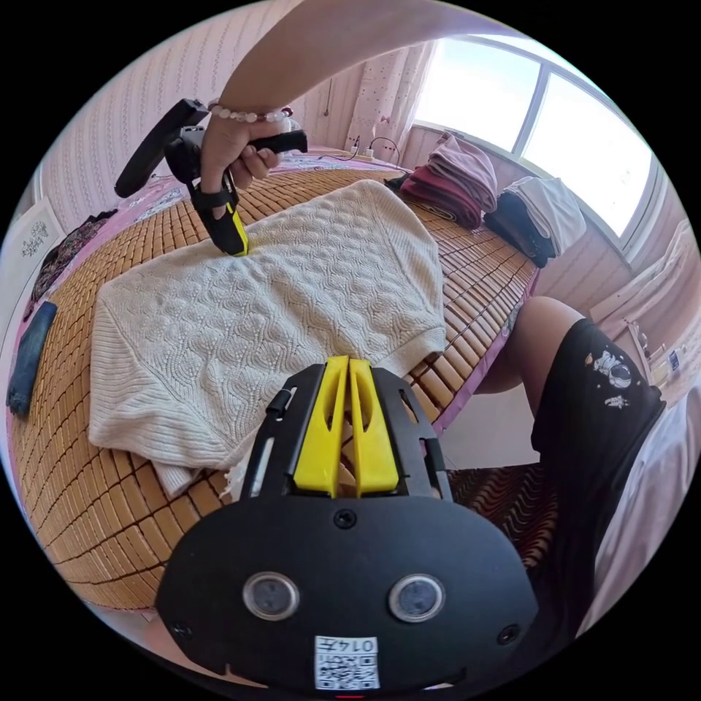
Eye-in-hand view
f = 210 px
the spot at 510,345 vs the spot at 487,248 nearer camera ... The spot at 510,345.
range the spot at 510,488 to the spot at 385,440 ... 13.1 inches.
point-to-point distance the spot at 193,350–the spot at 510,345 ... 17.7 inches.
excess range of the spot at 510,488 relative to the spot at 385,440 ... 6.1 inches.
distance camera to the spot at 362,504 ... 1.9 inches.
